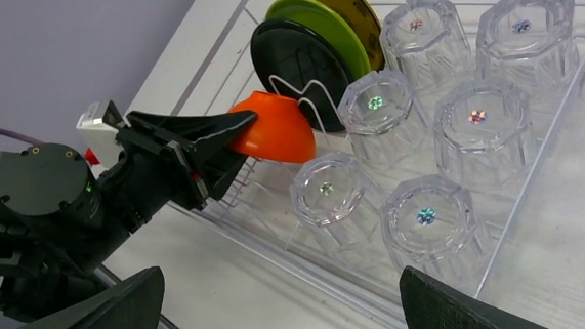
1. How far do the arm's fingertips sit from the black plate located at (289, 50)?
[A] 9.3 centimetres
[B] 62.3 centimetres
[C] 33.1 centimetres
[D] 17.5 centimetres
[C]
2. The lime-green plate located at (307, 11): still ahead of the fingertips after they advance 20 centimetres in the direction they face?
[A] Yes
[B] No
[A]
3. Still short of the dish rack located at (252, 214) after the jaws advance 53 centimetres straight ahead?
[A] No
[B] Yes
[A]
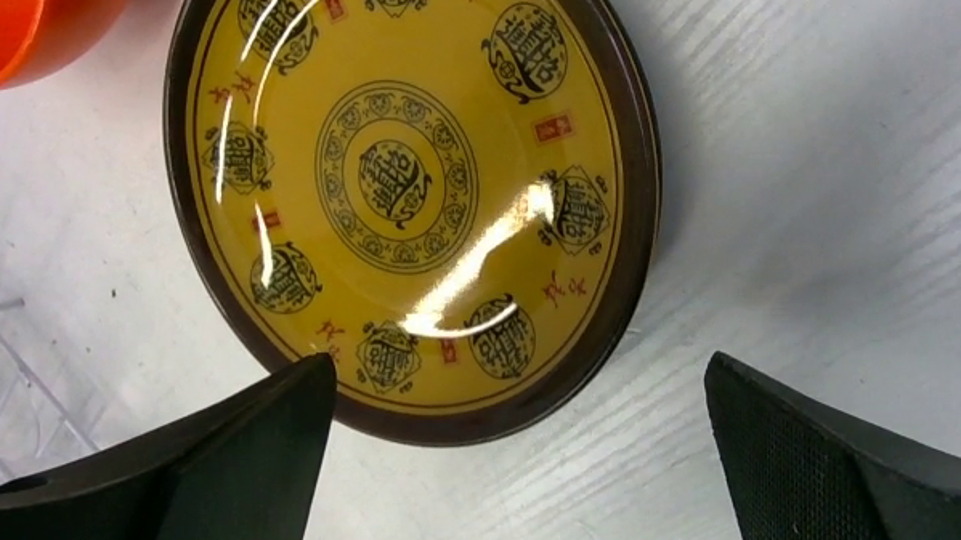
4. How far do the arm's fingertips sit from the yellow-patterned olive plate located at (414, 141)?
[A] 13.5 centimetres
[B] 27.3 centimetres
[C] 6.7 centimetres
[C]
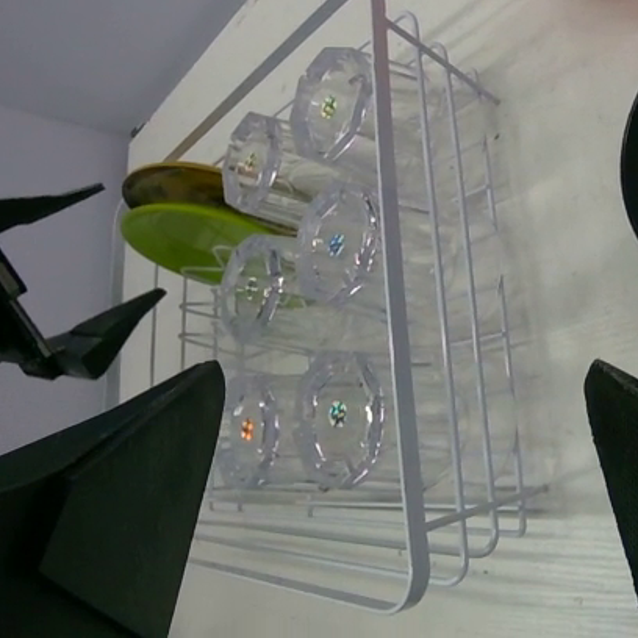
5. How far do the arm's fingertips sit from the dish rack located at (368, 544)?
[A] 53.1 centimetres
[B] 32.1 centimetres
[B]
